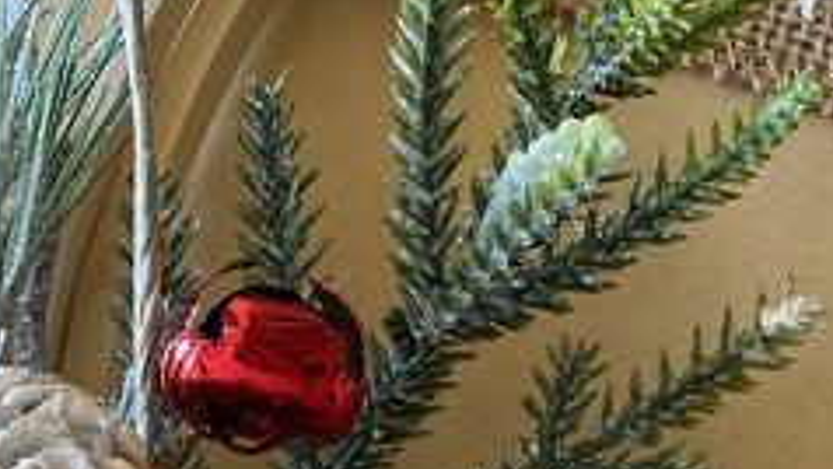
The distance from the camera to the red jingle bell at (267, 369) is 513 millimetres.
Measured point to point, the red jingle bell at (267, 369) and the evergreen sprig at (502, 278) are 52 millimetres apart.
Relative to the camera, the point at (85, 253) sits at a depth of 593 millimetres.
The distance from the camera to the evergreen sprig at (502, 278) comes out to 553 millimetres.
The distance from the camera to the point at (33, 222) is 556 millimetres.
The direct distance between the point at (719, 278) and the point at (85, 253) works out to 103 millimetres.
